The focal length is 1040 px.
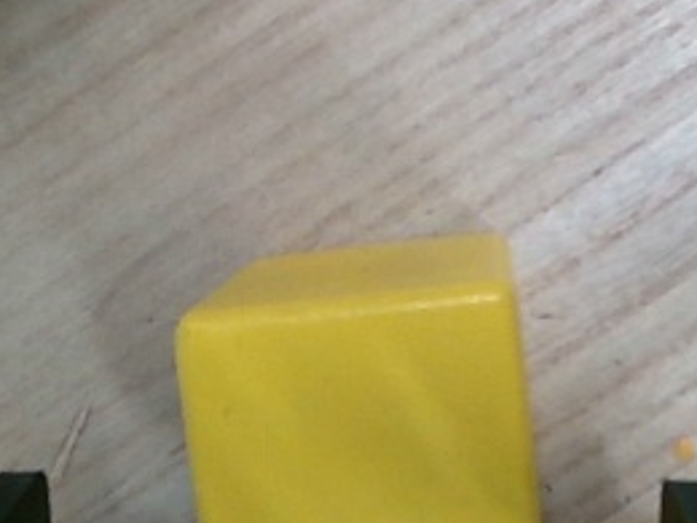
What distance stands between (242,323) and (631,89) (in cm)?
8.4

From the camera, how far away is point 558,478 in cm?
19.9

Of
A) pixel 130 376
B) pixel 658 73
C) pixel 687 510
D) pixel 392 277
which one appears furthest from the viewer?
pixel 130 376

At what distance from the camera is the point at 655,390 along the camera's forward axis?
19.4 cm

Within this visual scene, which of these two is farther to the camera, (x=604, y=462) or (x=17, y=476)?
(x=604, y=462)

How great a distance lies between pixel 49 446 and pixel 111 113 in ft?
0.22

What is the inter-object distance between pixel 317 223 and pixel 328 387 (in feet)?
0.17

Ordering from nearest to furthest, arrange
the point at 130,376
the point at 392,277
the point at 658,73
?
1. the point at 392,277
2. the point at 658,73
3. the point at 130,376

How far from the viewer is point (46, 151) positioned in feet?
0.66

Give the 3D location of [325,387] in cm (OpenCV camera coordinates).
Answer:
(-0.3, 1.7, 15.0)

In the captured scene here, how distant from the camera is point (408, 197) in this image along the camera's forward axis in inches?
7.61

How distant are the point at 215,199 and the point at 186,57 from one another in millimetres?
27

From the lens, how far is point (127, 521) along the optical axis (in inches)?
8.37

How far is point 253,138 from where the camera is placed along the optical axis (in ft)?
0.64

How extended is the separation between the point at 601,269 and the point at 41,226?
10.6 cm

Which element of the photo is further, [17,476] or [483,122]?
[483,122]

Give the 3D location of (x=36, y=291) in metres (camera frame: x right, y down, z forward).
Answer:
(-0.059, 0.005, 0.206)

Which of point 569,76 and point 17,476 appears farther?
point 569,76

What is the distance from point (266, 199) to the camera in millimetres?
197

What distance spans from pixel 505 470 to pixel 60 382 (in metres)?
0.10

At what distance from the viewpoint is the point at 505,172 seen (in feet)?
0.62

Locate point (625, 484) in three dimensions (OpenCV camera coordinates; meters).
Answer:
(0.052, 0.041, 0.198)

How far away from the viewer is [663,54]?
18.2cm
